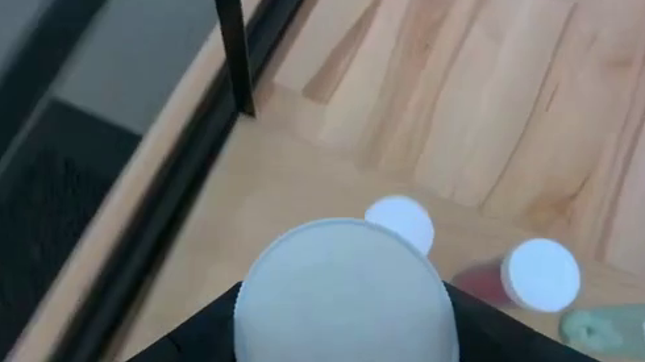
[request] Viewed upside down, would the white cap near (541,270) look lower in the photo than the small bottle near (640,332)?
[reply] yes
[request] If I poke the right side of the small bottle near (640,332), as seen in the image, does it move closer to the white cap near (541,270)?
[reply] yes
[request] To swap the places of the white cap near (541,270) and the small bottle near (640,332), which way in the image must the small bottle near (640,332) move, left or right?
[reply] left
